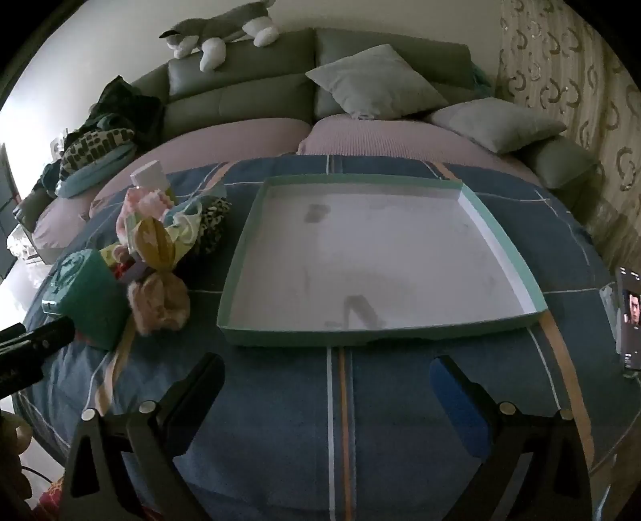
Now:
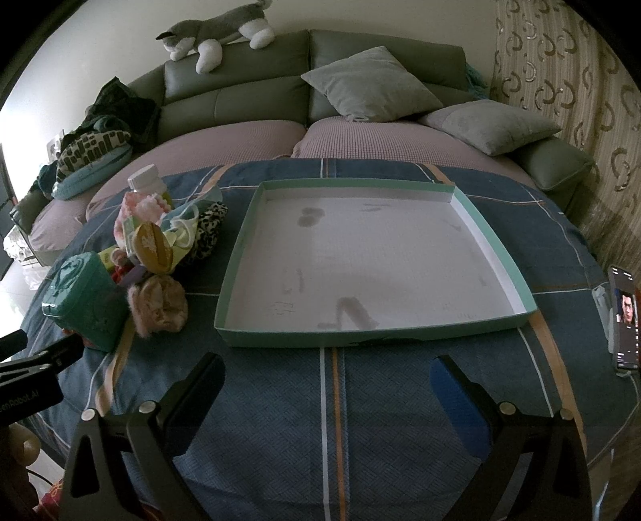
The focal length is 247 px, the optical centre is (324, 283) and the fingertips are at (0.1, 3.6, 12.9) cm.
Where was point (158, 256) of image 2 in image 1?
[160, 252]
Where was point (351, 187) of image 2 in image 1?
[357, 183]
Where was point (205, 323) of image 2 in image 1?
[208, 321]
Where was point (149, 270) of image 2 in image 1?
[150, 266]
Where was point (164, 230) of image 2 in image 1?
[167, 226]
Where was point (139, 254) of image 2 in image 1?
[140, 250]
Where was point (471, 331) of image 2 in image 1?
[481, 330]
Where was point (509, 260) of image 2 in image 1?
[519, 259]
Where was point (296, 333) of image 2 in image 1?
[302, 332]
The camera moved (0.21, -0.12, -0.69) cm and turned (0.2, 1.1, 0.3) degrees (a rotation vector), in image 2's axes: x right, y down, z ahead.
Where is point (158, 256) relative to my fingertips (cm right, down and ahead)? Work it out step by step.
Match in image 1: (160, 252)
Lens distortion: too large to triangulate
Depth by eye ≈ 17.4 cm
Right of the camera ≈ -14.1 cm
Down from the camera ≈ -2.2 cm
From the fingertips = (right, down, depth) - fingertips = (-14.1, -2.2, 17.4) - (0.1, 3.6, 12.9) = (-14.2, -5.8, 4.5) cm
Is that point where the fingertips would close? no
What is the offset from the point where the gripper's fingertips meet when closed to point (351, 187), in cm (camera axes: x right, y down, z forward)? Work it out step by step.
Match in image 1: (357, 183)
Lens distortion: small
Without the rotation = (357, 183) rotated by (-0.2, -1.1, -0.3) degrees = (352, 184)
Parallax in y = 184 - 187 = -3 px, too small to triangulate
Depth by eye ≈ 32.8 cm
Right of the camera ≈ 3.7 cm
Down from the camera ≈ -13.4 cm
From the fingertips = (right, down, depth) - fingertips = (3.7, -13.4, 32.8) - (0.1, 3.6, 12.9) = (3.6, -17.0, 19.9) cm
Is that point where the fingertips would close? no
